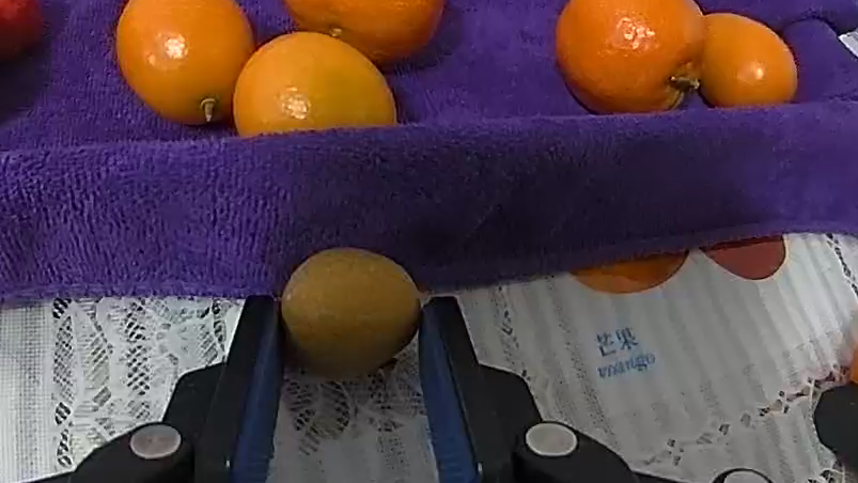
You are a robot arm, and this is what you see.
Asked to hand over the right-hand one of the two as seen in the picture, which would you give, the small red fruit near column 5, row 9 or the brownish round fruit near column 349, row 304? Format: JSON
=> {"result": "the brownish round fruit"}
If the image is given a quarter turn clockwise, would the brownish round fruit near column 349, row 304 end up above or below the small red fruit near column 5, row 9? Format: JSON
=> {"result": "below"}
